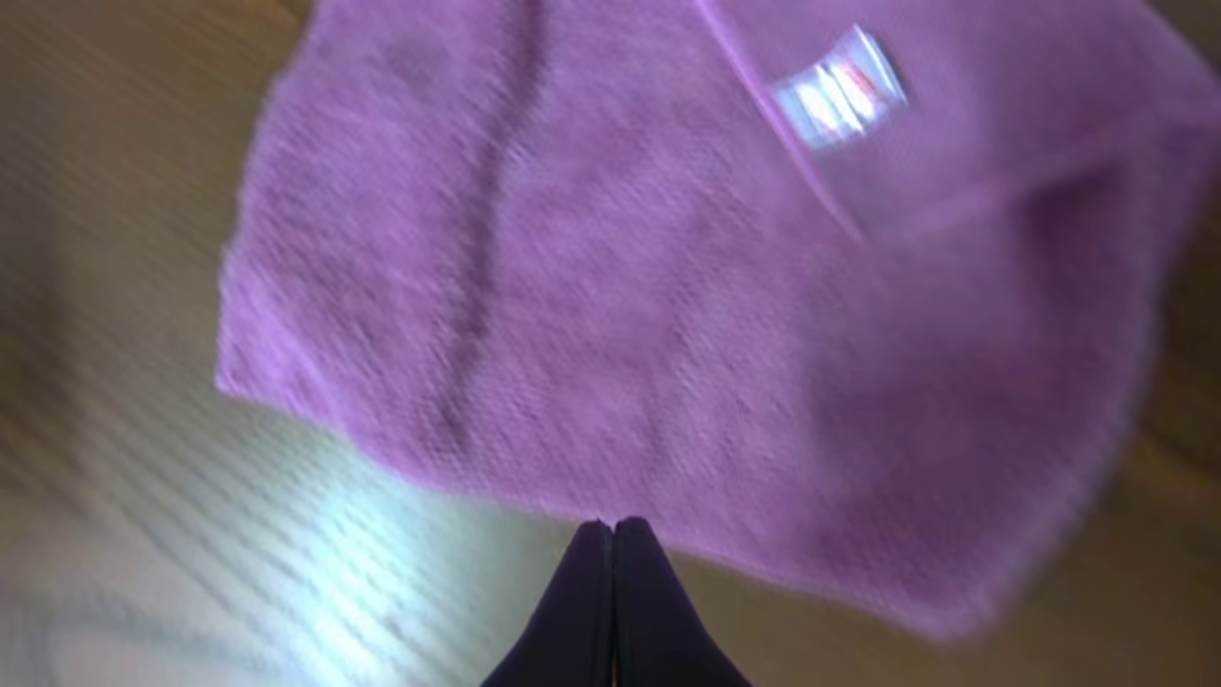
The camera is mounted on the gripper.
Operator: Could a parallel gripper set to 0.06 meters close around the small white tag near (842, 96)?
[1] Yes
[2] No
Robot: [1] Yes
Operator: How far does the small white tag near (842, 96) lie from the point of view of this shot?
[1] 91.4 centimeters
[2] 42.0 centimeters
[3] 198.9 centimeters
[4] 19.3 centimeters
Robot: [4] 19.3 centimeters
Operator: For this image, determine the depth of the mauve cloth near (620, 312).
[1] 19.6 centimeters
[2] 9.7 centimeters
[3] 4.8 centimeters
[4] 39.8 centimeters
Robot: [1] 19.6 centimeters
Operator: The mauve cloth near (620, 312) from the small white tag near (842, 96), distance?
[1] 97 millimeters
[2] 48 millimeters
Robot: [1] 97 millimeters
